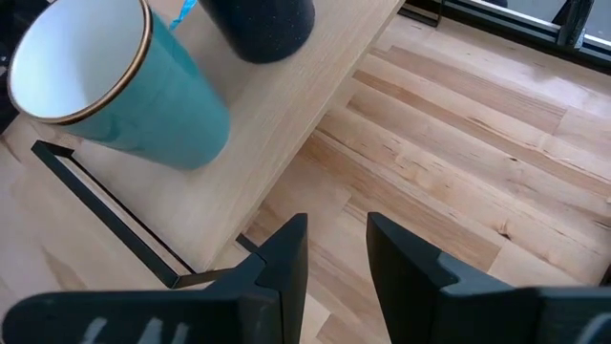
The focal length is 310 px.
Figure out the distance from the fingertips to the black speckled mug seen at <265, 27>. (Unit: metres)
0.193 metres.
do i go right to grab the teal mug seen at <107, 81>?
No.
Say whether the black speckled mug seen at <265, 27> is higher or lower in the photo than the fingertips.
Higher.
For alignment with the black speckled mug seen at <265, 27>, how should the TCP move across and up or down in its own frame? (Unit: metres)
0.047 metres to the left and 0.078 metres up.
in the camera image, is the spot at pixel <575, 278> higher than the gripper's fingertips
No.
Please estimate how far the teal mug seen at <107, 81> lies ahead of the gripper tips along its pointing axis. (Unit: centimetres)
7.3 centimetres.
